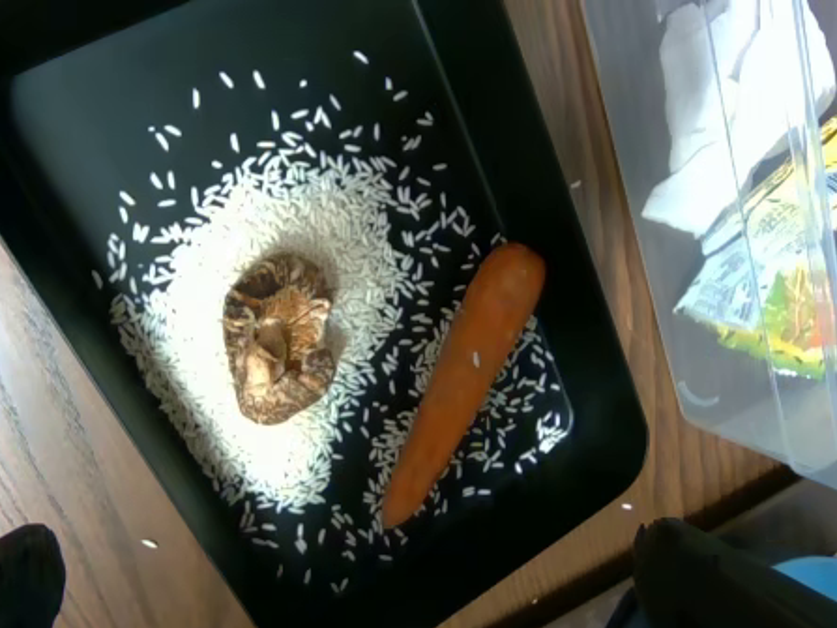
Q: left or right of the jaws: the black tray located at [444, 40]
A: Right
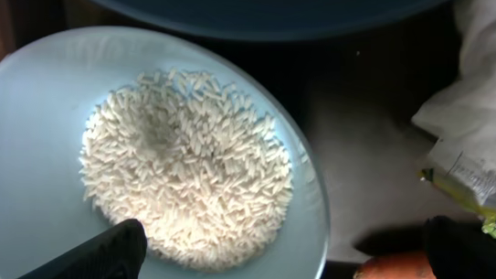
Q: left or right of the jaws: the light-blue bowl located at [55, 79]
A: Left
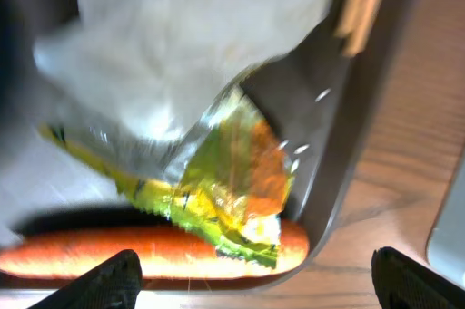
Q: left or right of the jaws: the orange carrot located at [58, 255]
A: Left
